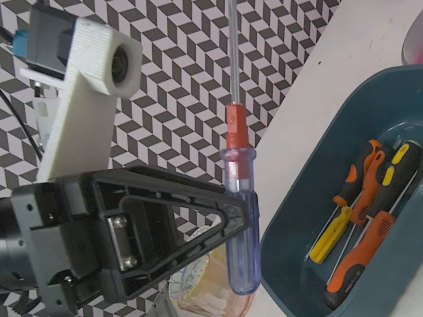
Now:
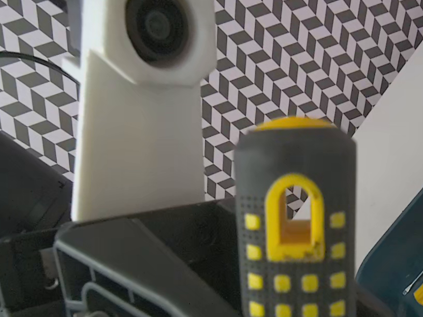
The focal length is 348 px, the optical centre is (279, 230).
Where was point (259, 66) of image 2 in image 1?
[160, 85]
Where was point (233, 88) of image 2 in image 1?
[136, 107]
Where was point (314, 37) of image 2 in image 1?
[211, 58]
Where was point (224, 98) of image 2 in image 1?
[128, 117]
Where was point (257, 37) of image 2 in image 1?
[155, 59]
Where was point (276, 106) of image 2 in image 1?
[182, 123]
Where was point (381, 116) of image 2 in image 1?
[280, 122]
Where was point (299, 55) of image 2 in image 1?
[199, 75]
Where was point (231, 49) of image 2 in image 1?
hidden
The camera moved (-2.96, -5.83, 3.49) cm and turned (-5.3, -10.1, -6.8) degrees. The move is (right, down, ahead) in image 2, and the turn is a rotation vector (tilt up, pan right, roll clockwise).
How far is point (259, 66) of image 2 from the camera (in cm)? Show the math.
Same point in image 1: (160, 85)
Lens distortion: small, but non-square pixels can throw off triangulation
Depth by eye ≈ 54.9 cm
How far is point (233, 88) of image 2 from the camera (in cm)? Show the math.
Same point in image 1: (136, 107)
Lens distortion: small, but non-square pixels can throw off triangulation
Depth by eye ≈ 55.2 cm
